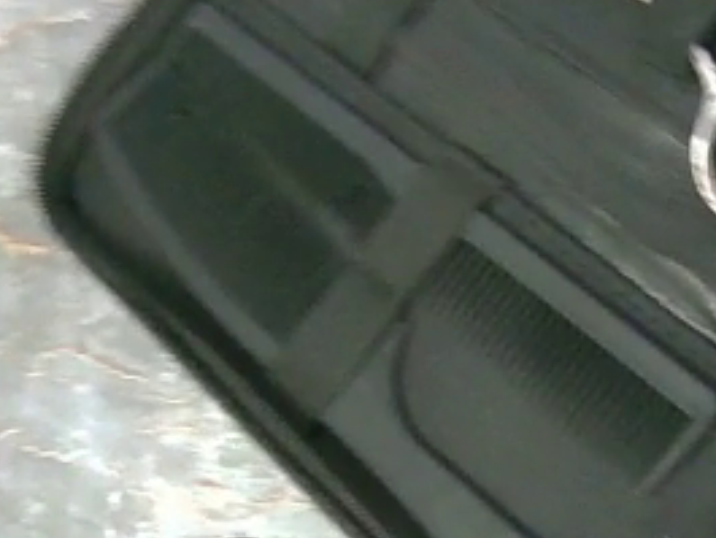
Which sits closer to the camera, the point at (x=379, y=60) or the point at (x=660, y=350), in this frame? The point at (x=660, y=350).
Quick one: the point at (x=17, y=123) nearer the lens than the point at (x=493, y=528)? Nope.
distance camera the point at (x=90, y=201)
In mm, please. About 312 mm.
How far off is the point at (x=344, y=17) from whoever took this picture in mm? About 290 mm.
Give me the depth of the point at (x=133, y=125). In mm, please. About 308 mm.
